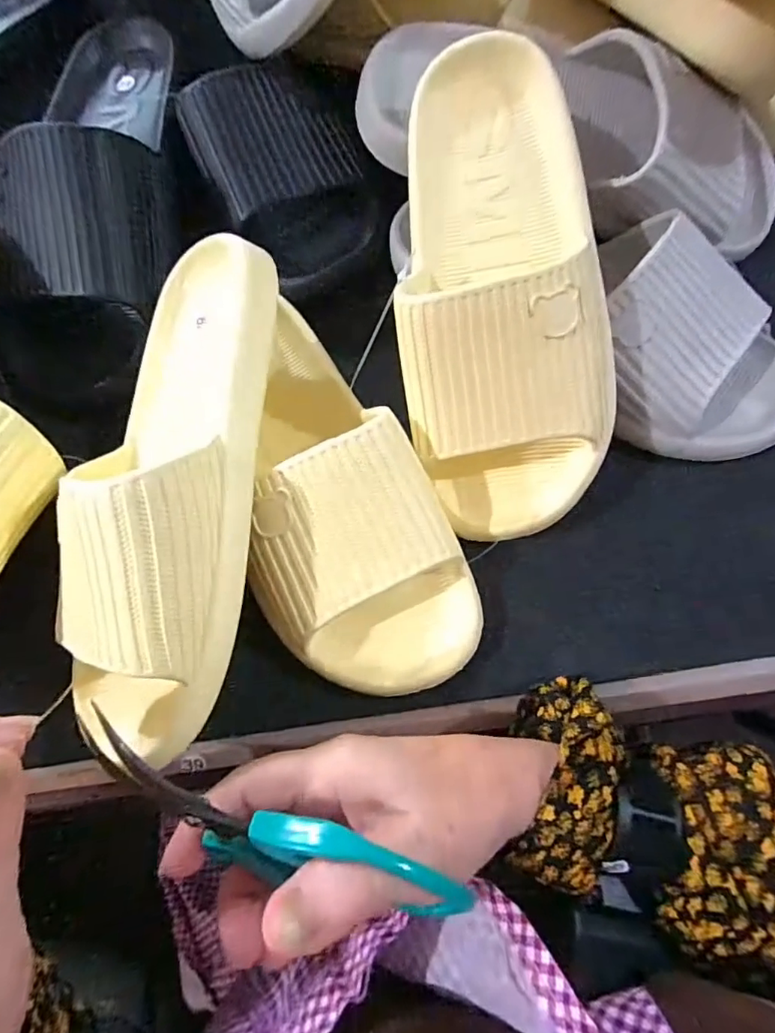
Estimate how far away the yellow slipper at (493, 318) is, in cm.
26.4
